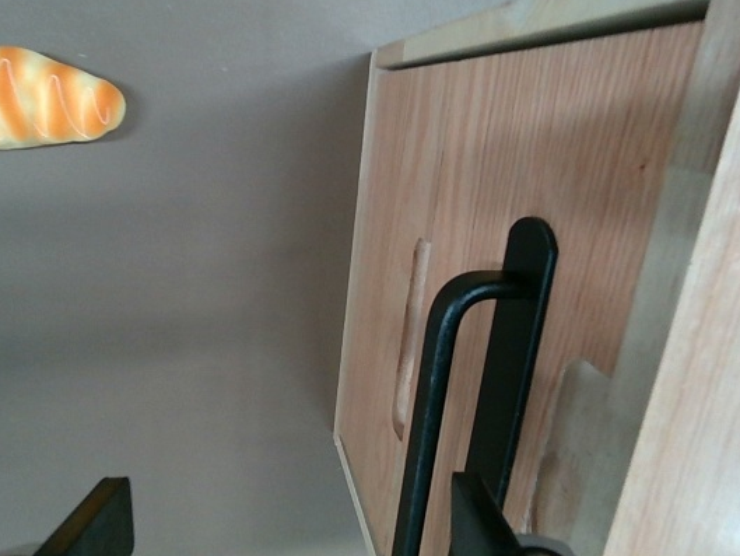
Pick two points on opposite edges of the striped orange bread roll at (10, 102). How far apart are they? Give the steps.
Real size: about 6.4 cm
Opposite edges: (10, 46), (10, 149)
Size in pixels = 149 - 46 = 103 px
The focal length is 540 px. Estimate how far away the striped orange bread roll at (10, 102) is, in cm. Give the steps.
Distance = focal length * real size / size in pixels = 540 * 6.4 / 103 = 33.6 cm
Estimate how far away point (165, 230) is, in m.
0.422
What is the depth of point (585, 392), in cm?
15.9
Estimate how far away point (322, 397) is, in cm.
49.6
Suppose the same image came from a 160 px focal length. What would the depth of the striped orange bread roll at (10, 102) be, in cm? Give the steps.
Distance = focal length * real size / size in pixels = 160 * 6.4 / 103 = 9.9 cm
